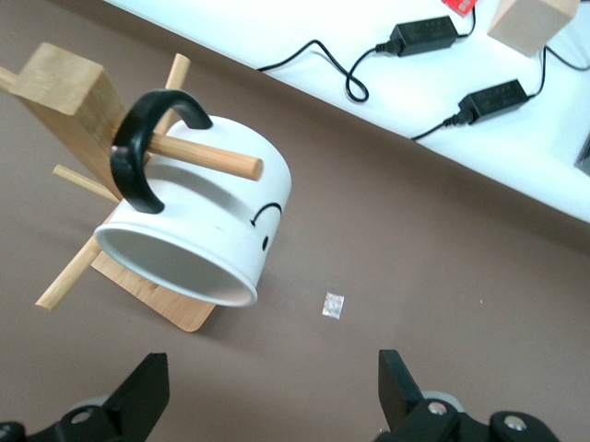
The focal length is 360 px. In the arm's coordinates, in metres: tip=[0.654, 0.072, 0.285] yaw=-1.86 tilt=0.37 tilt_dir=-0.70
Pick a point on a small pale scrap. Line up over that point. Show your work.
Small pale scrap: pixel (333, 304)
Spot straight below the gripper: (255, 331)
Error right in the image ~ 0.101 m
Error up in the image ~ 0.033 m
Image right, in the arm's axes = (cos(yaw), sin(yaw)) = (cos(-1.86), sin(-1.86)) = (-0.285, -0.958)
Image up, in the arm's axes = (-sin(yaw), cos(yaw)) = (0.958, -0.285)
Move = error right * image right + error up * image up = 0.101 * (-0.285, -0.958) + 0.033 * (0.958, -0.285) = (0.003, -0.106) m
Target = tip + move = (0.654, 0.072) + (0.003, -0.106) = (0.657, -0.034) m
Length of the move = sqrt(0.003**2 + (-0.106)**2) = 0.106 m
Lined up before moving (within 0.02 m)? 0.106 >= 0.02, so no
